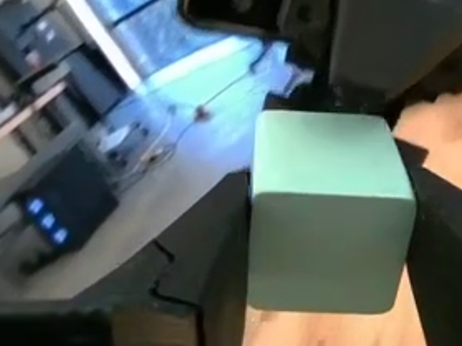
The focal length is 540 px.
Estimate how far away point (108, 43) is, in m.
4.989
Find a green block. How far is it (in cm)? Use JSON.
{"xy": [333, 216], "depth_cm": 9.3}
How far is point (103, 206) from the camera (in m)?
3.486
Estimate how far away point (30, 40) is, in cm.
440.7
